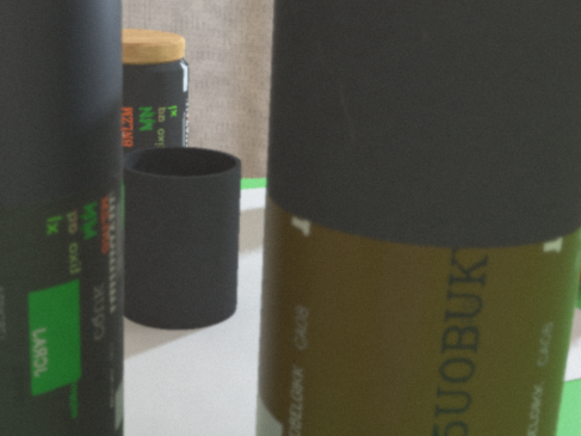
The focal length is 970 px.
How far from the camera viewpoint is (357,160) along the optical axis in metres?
0.225

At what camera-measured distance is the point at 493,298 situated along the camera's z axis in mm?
230

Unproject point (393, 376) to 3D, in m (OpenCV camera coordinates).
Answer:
(0.025, 0.039, 0.236)

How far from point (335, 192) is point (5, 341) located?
0.093 metres

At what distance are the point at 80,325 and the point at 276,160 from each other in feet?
0.231

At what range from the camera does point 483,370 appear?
0.236 meters

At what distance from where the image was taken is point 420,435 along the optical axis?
240 millimetres

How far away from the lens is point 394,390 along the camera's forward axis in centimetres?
23.7

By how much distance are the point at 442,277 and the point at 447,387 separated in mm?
29

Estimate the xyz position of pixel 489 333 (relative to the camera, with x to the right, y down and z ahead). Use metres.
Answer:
(0.048, 0.028, 0.233)

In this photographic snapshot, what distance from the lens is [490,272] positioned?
8.98 inches

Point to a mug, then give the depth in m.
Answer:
[180,237], 0.521 m

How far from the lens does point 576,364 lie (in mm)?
519

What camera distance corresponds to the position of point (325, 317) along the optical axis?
0.789 feet
